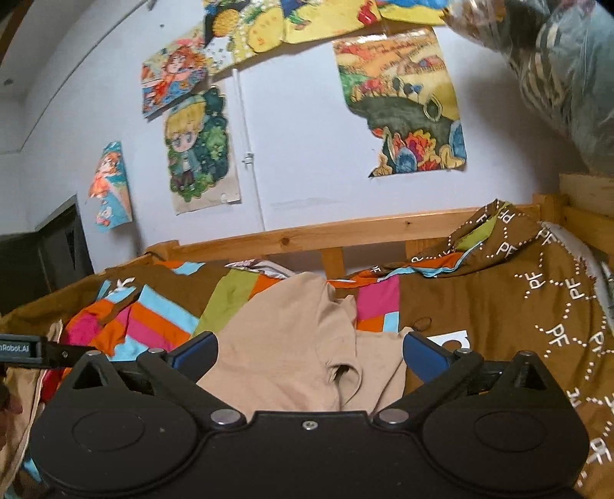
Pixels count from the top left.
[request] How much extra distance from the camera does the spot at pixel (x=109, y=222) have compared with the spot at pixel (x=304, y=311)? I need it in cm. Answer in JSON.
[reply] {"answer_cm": 26.1}
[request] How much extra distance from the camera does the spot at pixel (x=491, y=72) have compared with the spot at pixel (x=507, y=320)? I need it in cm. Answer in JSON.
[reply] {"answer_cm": 12.7}
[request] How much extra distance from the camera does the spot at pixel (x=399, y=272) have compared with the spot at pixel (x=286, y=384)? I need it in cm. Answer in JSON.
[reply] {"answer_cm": 19.5}
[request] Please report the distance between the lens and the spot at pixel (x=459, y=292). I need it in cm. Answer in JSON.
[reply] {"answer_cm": 44.7}
